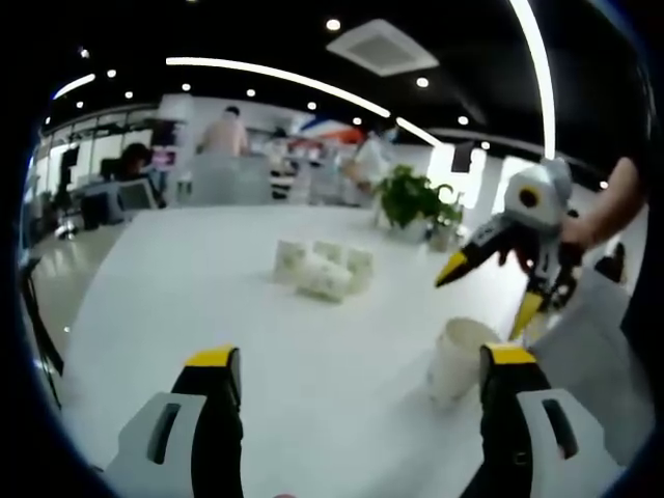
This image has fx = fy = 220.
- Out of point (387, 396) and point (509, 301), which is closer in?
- Point (387, 396).
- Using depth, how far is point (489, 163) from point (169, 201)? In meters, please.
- 6.26 meters.
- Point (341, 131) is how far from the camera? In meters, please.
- 5.12 meters.
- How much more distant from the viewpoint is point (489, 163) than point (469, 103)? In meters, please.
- 1.44 meters.
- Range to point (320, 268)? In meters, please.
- 0.37 meters.
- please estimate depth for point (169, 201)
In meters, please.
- 2.00 meters.
